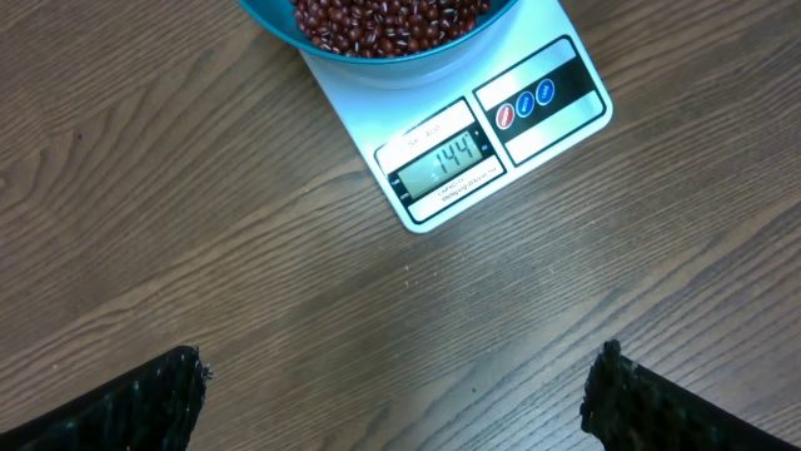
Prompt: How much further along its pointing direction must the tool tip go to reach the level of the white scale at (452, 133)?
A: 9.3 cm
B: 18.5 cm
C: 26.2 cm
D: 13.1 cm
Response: B

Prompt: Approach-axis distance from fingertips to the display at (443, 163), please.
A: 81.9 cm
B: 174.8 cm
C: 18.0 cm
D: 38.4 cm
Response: C

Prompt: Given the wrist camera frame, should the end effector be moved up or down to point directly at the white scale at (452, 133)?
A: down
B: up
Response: B

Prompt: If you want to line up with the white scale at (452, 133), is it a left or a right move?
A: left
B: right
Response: B

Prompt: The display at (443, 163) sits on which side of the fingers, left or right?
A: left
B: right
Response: B

